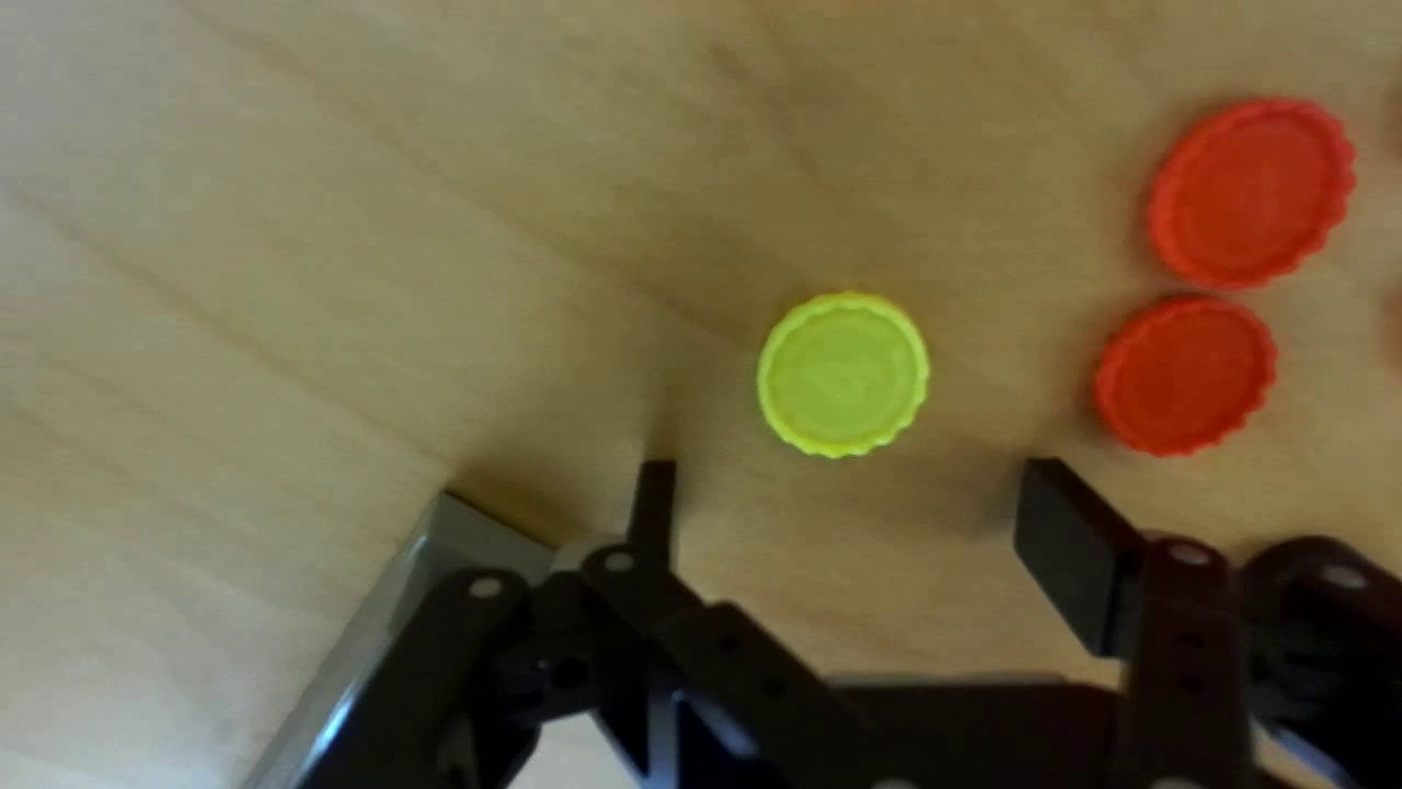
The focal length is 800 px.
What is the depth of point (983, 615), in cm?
18.1
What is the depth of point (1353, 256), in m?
0.145
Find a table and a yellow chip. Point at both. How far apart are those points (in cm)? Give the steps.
Table: at (275, 330), depth ~ 15.2 cm
Yellow chip: at (843, 376), depth ~ 14.9 cm
Difference in the image plane ~ 10.7 cm
Depth difference = 15.2 - 14.9 = 0.3 cm
Distance = sqrt(difference in the image plane**2 + depth difference**2) = sqrt(10.7**2 + 0.3**2) = 10.7 cm
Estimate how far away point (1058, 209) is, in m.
0.142
